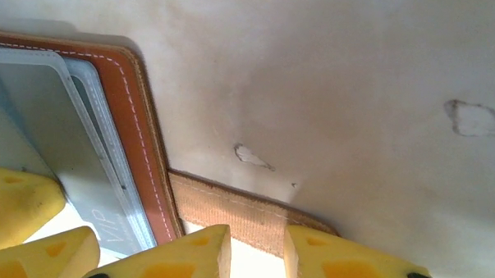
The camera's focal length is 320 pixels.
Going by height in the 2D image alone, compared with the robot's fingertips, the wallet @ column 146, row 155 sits higher.
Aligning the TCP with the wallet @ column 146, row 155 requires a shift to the left.
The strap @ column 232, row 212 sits 13 mm from the gripper's fingertips.
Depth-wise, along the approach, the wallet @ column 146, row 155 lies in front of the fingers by 14 mm.
